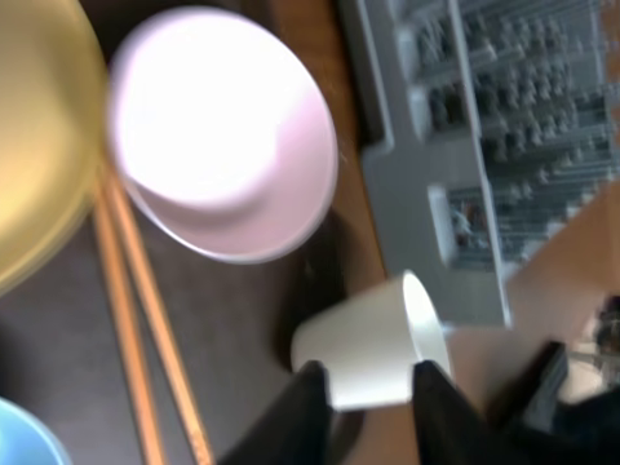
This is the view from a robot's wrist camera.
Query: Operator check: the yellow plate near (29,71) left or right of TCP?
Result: My answer: left.
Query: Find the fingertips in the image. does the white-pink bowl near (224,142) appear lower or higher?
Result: In the image, the white-pink bowl near (224,142) appears higher than the fingertips.
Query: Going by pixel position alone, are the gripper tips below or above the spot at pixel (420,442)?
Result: In the picture, the gripper tips are above the spot at pixel (420,442).
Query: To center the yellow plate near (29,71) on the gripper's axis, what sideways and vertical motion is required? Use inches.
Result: The gripper should go 5.8in to the left and 2.2in up.
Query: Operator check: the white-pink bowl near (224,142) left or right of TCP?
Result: My answer: left.
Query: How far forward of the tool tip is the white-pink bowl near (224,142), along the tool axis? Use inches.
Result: The white-pink bowl near (224,142) is 6.8in ahead.
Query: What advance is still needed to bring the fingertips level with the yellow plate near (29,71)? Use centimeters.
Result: It's 12.2cm.
